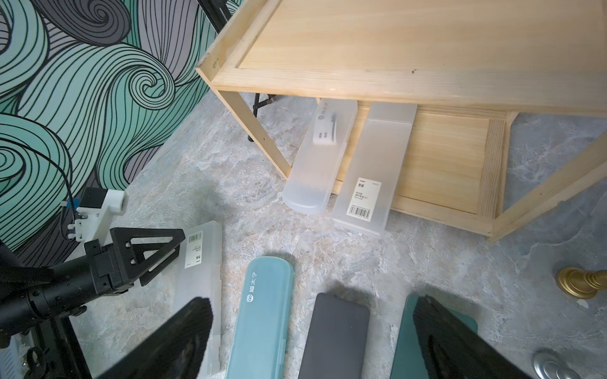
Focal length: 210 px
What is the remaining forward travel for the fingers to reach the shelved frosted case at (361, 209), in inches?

Something like 6.8 in.

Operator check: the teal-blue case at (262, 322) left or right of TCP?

Left, as far as I can tell.

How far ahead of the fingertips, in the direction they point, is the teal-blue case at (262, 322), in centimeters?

Something like 11.8 cm.

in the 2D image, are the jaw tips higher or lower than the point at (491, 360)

In the 2D image, the jaw tips appear higher than the point at (491, 360).

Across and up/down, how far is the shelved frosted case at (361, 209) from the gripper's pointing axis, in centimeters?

Move the gripper 6.8 cm to the right and 6.0 cm down.

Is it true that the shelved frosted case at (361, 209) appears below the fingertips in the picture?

No.

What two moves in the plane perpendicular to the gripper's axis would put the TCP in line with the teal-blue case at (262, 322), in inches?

The sideways and vertical offset from the gripper's axis to the teal-blue case at (262, 322) is 2.5 in to the left and 7.6 in down.

